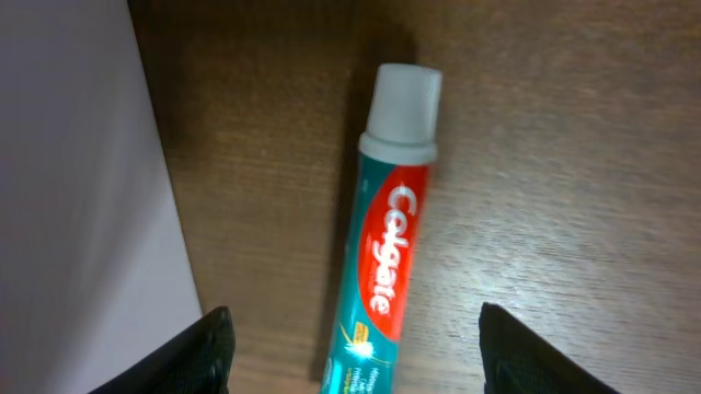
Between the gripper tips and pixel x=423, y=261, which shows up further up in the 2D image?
pixel x=423, y=261
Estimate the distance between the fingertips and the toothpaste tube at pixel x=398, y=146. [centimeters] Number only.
5.0
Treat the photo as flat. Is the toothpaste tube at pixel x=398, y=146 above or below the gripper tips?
above
